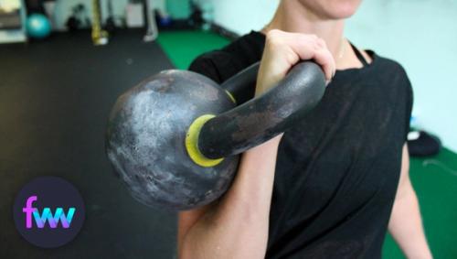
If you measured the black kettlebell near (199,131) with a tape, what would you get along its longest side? 260 mm
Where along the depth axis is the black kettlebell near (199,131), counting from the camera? 642 mm
